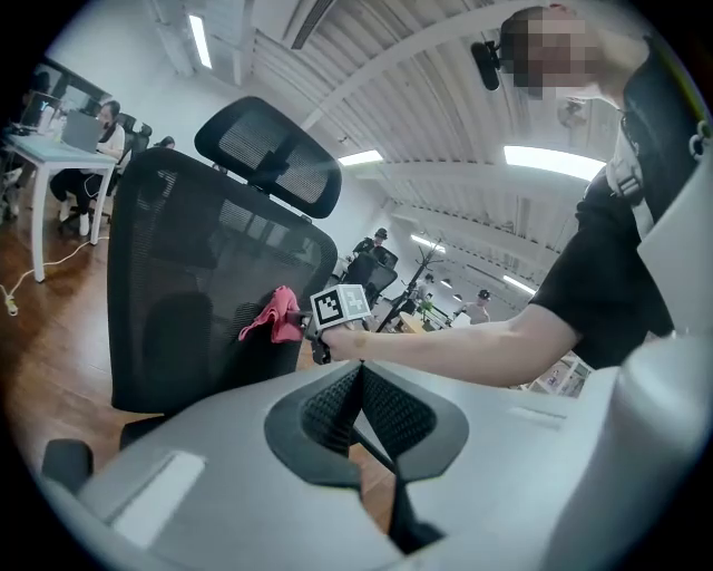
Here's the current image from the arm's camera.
Pixel (400, 156): less than 5 ft from camera? Return JSON.
Answer: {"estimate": false}
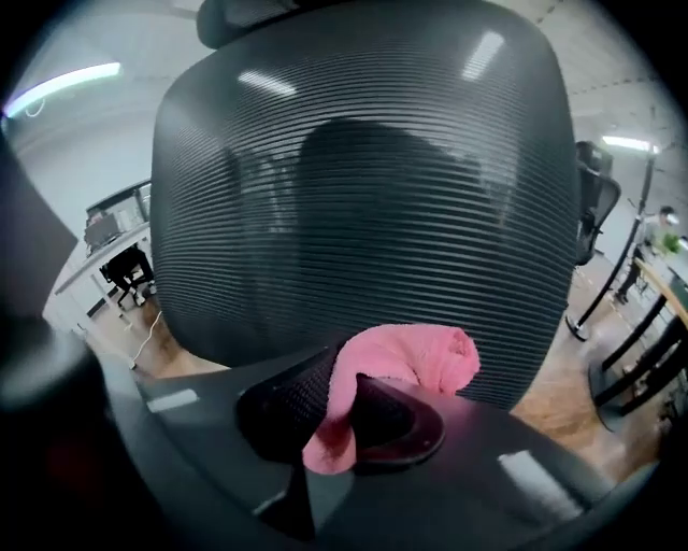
Pixel (304, 398): less than 0.1 ft from camera? Return JSON.
Answer: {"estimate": false}
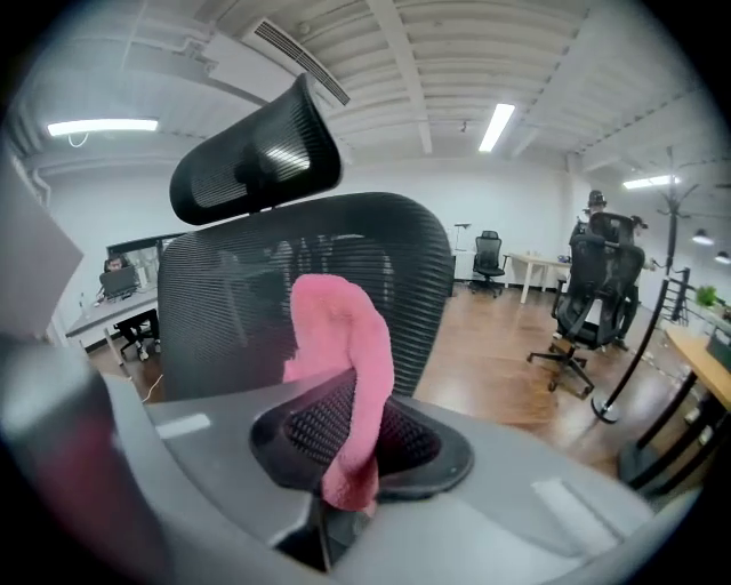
The pink cloth at (343, 343): less than 0.2 ft from camera? Return JSON.
Answer: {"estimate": false}
